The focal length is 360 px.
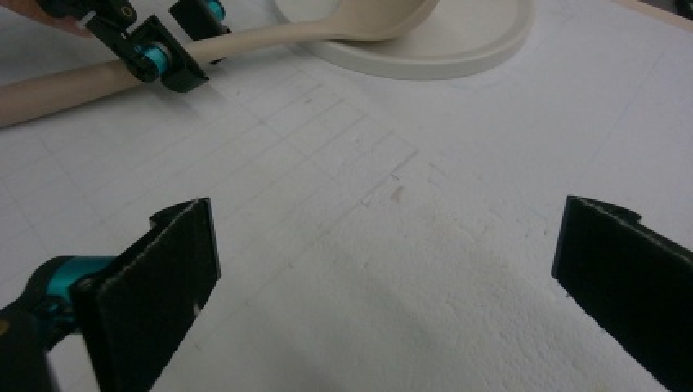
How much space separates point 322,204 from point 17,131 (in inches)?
6.97

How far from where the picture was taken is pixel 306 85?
225 mm

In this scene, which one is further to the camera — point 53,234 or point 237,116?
point 237,116

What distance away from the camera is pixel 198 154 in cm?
19.1

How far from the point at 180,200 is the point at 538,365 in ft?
0.56

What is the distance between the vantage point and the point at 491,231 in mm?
170

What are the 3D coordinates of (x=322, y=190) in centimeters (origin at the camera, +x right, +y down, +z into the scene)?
(-1.2, -0.3, 18.0)

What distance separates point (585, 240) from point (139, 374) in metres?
0.09

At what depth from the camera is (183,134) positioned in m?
0.20

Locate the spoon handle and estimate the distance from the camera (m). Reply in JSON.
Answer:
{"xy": [58, 85], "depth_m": 0.196}

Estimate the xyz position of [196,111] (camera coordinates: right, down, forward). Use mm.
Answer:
(-88, -49, 209)

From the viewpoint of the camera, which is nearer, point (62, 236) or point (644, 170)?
point (62, 236)

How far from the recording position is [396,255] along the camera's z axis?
161 millimetres

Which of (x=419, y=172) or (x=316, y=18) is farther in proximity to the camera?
(x=316, y=18)

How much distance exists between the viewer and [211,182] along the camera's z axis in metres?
0.18

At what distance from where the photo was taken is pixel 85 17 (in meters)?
0.17

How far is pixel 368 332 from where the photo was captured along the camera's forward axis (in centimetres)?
14.1
